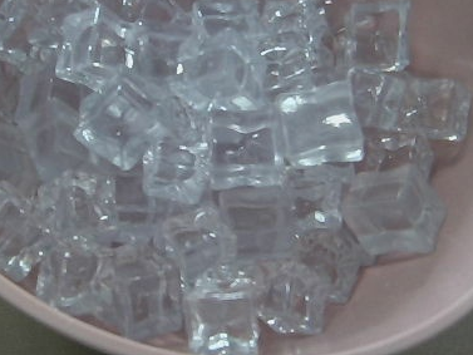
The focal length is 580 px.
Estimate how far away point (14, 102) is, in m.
0.19
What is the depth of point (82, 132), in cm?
18.6
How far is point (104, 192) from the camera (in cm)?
18.2
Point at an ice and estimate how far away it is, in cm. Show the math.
Location: (395, 213)
Opposite edges: (343, 212), (444, 207)
Size in the image = √((444 − 343)² + (212 − 207)²) = 101 px
Actual size ≈ 3.2 cm
Depth = focal length × actual size / size in the image = 580 × 3.2 / 101 = 18.4 cm
